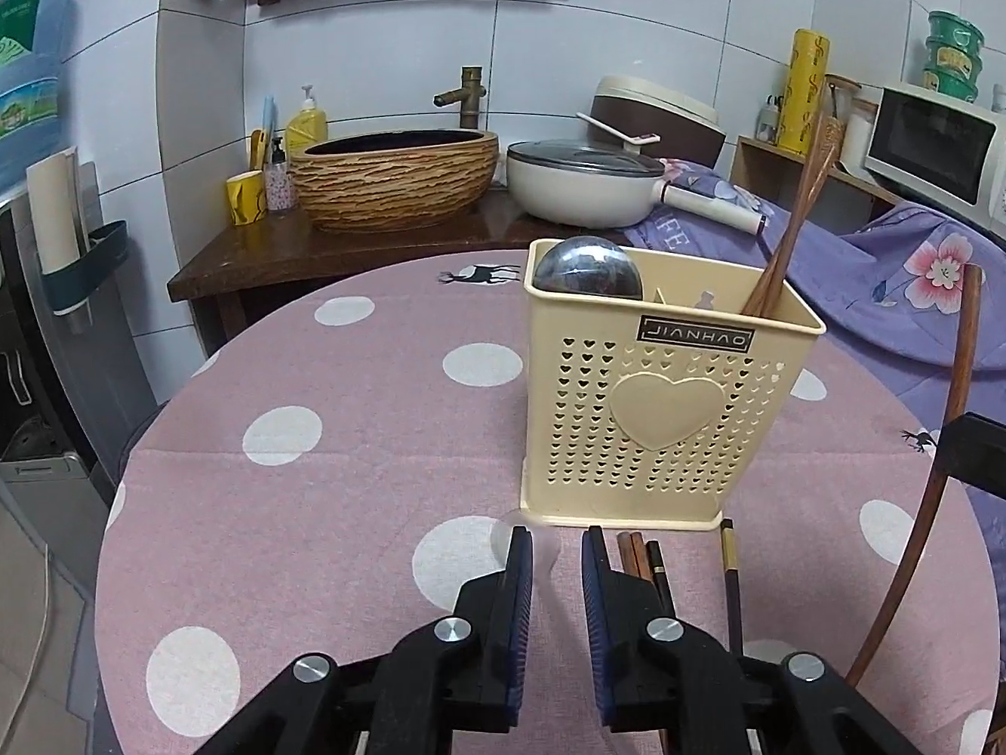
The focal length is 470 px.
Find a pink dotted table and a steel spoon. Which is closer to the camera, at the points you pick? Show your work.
Pink dotted table: at (291, 507), depth ~ 26.9 cm
Steel spoon: at (586, 269), depth ~ 18.7 cm
Compare the depths: 18.7 < 26.9
Closer to the camera: steel spoon
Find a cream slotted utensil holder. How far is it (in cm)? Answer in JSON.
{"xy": [669, 417], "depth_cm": 22.4}
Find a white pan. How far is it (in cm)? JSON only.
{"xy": [586, 183], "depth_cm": 65.5}
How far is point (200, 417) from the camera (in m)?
0.320
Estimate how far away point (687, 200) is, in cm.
69.0
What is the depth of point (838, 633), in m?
0.227
